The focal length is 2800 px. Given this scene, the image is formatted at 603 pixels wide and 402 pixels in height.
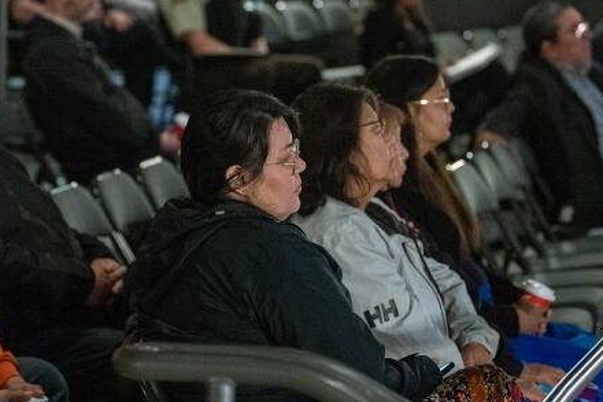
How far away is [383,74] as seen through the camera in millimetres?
8051

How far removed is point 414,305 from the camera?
20.7 ft

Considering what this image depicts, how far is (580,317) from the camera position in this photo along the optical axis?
908cm

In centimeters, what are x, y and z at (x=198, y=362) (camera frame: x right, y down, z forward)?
(-13, 21, 360)

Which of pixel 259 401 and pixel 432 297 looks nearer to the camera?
pixel 259 401

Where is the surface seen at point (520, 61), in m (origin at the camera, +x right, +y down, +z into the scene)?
(0.94, -0.60, 12.04)

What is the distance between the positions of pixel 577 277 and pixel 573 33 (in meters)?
1.96

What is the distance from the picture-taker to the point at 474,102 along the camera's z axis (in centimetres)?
1381

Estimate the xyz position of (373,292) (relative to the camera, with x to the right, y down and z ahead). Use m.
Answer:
(0.16, 0.20, 6.18)

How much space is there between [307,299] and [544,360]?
282 cm

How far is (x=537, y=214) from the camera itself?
11230mm

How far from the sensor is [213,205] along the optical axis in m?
5.30

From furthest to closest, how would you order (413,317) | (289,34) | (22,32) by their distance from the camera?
(289,34) → (22,32) → (413,317)

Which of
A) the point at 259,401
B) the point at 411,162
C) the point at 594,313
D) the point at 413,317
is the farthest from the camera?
the point at 594,313

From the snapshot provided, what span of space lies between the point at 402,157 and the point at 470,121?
7.18 metres

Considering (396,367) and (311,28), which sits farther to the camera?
(311,28)

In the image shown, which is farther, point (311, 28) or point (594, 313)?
point (311, 28)

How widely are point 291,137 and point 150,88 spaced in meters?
9.52

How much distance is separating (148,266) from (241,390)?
0.38 meters

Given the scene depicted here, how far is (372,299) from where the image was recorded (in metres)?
6.17

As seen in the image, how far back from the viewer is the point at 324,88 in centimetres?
647

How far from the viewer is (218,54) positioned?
415 inches

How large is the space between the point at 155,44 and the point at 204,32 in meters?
1.84
